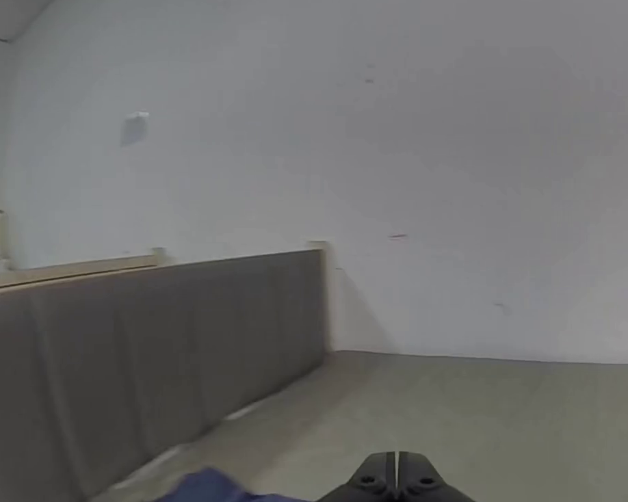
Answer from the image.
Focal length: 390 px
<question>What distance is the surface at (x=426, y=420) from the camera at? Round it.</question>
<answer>0.7 metres</answer>
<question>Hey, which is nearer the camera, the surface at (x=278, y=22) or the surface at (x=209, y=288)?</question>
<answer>The surface at (x=209, y=288)</answer>
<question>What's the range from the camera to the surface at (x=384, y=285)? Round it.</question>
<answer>1.3 metres</answer>
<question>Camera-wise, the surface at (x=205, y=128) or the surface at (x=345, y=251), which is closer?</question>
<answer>The surface at (x=345, y=251)</answer>
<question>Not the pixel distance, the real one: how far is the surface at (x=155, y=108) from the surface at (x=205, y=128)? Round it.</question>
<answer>0.4 metres</answer>
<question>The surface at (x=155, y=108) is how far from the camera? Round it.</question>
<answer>1.8 metres</answer>
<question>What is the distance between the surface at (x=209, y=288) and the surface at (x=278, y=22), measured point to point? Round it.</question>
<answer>1.2 metres</answer>
